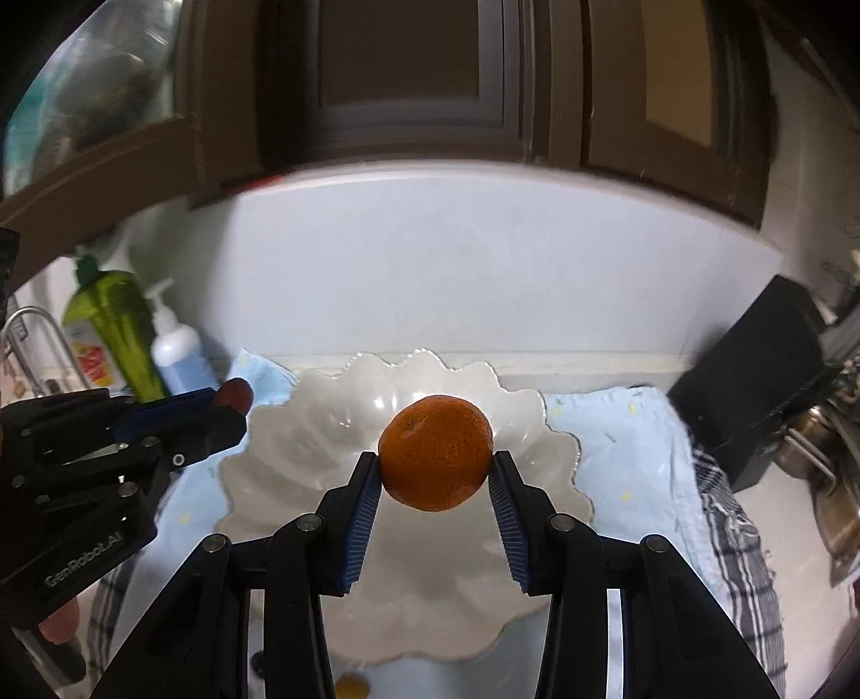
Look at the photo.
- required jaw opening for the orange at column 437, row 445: 0.041 m
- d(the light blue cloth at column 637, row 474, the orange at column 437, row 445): 0.284 m
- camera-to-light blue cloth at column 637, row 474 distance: 0.283 m
